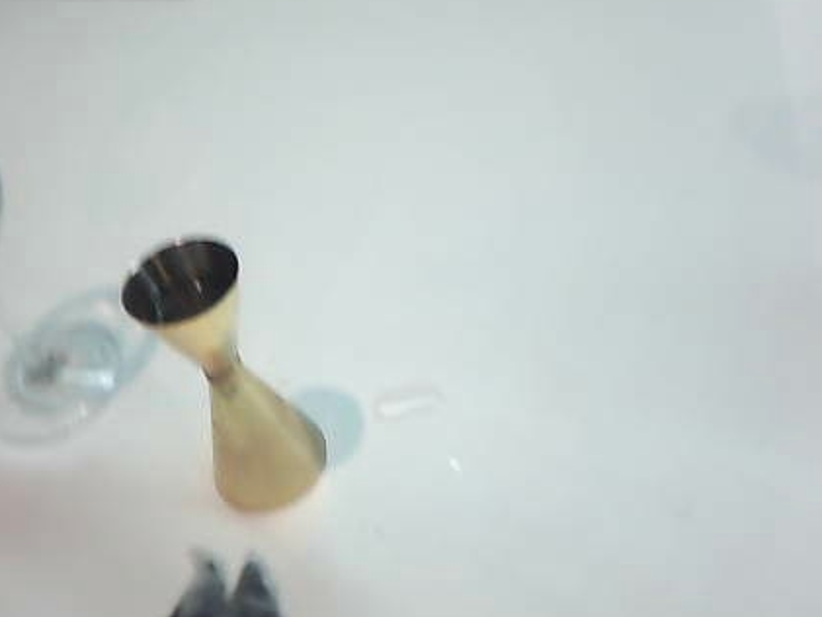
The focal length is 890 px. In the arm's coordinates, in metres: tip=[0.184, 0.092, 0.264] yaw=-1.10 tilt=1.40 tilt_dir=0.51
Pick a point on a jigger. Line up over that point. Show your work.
Jigger: pixel (270, 452)
Going straight down, the gripper lands: below the image
Gap right in the image ≈ -0.062 m
Gap up in the image ≈ 0.166 m
Image right, in the arm's axes = (cos(yaw), sin(yaw)) = (cos(-1.10), sin(-1.10)) = (0.454, -0.891)
Image up, in the arm's axes = (-sin(yaw), cos(yaw)) = (0.891, 0.454)
Move = gap right × image right + gap up × image up = -0.062 × (0.454, -0.891) + 0.166 × (0.891, 0.454) = (0.120, 0.131) m
Target = tip + move = (0.184, 0.092) + (0.120, 0.131) = (0.304, 0.223) m
Distance to move = √(0.120² + 0.131²) = 0.178 m
Lined up already (within 0.02 m)? 0.178 ≥ 0.02, so no
